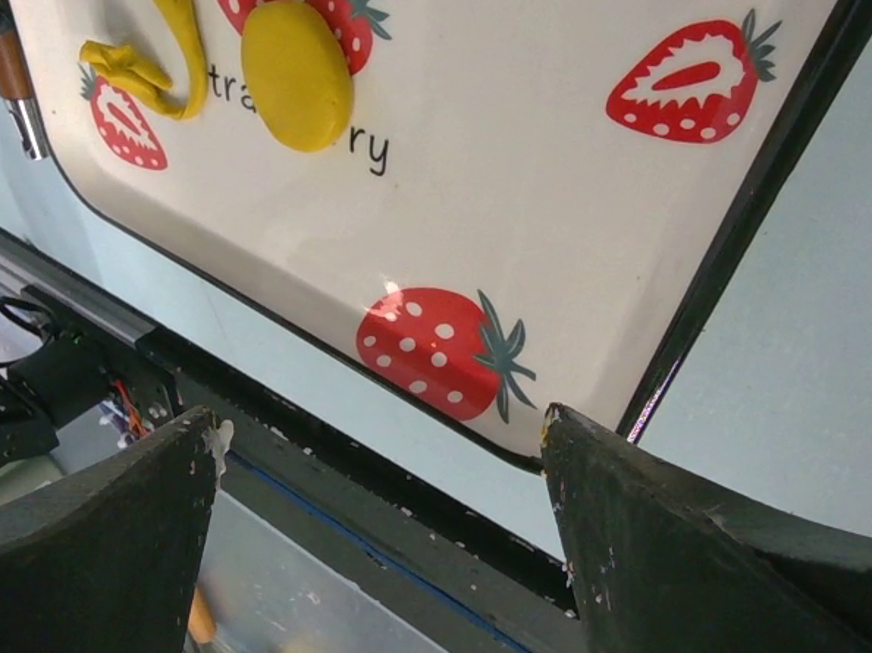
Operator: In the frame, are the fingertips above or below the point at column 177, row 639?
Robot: Above.
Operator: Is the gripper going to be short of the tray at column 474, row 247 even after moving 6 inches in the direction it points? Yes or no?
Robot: No.
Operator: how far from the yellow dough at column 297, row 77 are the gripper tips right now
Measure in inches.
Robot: 5.7 inches.
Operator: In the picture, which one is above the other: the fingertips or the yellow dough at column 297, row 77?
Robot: The yellow dough at column 297, row 77.
